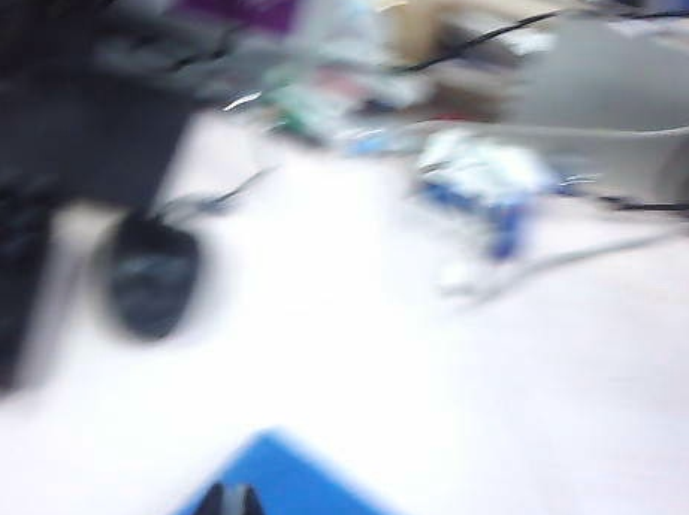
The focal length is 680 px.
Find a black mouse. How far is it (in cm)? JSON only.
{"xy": [154, 257], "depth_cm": 38.4}
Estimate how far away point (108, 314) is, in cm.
37.1
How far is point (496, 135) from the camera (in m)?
0.712
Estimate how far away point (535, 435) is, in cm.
40.1
